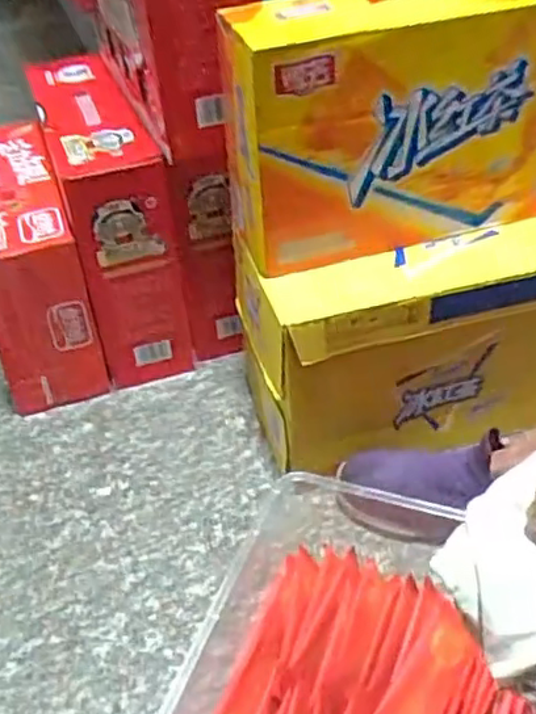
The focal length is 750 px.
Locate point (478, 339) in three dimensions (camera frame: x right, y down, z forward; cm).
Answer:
(20.9, -1.7, 74.5)

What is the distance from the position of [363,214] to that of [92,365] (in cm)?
41.2

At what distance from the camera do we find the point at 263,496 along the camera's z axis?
0.81 meters

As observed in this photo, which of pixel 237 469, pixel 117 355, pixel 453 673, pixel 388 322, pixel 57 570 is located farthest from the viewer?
pixel 117 355

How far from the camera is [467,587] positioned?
0.32 meters

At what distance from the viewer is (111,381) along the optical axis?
3.179ft

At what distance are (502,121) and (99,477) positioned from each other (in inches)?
22.28

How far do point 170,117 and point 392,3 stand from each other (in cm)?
24.9

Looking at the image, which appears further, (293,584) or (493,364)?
(493,364)

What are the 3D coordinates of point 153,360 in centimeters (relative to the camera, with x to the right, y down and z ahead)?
(-14.9, 0.5, 97.7)

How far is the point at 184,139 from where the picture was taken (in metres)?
0.81

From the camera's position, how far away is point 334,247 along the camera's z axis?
2.379 ft

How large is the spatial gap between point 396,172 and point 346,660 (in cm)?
43.1

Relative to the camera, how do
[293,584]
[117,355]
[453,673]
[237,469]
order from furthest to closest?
[117,355] → [237,469] → [293,584] → [453,673]

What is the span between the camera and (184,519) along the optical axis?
0.80 metres

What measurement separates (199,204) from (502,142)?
0.34 meters

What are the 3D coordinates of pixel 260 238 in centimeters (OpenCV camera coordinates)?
(-0.7, -11.0, 70.8)

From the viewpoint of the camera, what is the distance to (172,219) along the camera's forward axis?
86.8cm

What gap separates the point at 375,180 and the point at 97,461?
1.480 ft

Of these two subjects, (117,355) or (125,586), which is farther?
(117,355)

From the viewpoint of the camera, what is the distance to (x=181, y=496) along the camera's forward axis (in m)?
0.83

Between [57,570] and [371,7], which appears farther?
[57,570]

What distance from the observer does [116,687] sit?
0.66m
